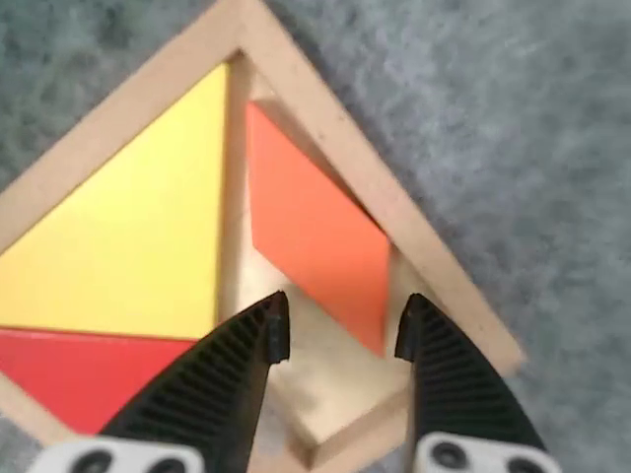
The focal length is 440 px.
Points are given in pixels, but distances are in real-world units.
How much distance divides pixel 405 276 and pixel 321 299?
2.5 centimetres

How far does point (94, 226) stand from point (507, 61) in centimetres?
10.8

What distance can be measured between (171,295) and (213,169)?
0.034 metres

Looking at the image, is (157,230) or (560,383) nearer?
(157,230)

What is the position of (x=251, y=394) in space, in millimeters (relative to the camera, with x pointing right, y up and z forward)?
(-16, -34, 96)

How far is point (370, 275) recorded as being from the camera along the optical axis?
0.117 meters

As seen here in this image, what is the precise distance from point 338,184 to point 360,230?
1.3 cm

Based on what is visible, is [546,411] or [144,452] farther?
[546,411]

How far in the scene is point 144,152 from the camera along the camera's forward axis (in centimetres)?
10.1

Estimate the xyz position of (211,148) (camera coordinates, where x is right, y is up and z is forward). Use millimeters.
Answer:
(-26, 20, 102)

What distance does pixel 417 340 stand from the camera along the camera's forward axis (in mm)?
103

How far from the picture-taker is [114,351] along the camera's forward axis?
11.6cm

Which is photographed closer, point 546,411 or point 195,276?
point 195,276

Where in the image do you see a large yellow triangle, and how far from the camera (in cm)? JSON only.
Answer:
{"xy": [139, 227], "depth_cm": 10.7}

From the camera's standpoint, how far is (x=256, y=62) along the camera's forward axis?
3.85 inches

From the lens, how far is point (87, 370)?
0.118m

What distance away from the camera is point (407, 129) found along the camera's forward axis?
11.4cm

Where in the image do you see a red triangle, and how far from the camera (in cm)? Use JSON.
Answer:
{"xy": [80, 374], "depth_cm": 11.8}

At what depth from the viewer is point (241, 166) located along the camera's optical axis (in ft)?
0.356
